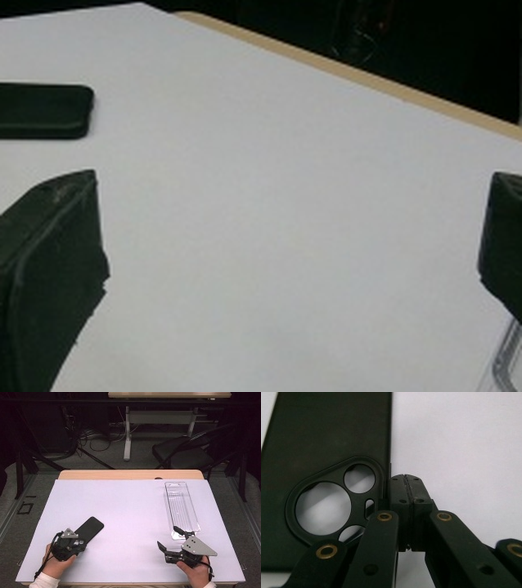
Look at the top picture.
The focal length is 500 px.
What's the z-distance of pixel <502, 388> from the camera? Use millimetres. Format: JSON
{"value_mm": 121}
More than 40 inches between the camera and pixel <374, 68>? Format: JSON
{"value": true}
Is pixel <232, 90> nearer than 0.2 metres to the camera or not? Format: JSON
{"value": false}
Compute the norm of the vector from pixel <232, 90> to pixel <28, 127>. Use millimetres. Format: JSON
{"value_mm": 184}
